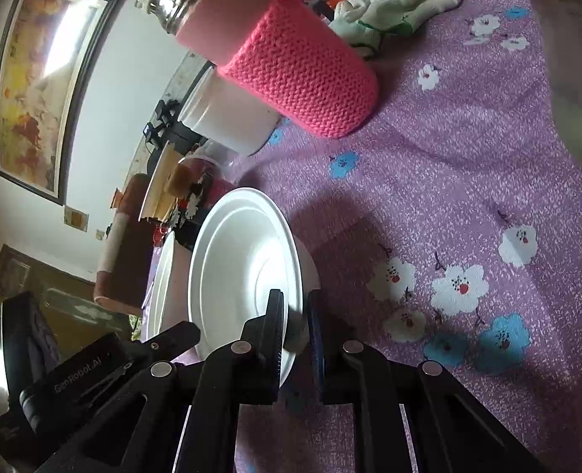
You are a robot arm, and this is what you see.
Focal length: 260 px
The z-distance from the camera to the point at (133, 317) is 201.0 centimeters.
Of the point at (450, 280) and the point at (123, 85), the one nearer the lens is the point at (450, 280).
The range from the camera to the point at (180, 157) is 38.4 centimeters.
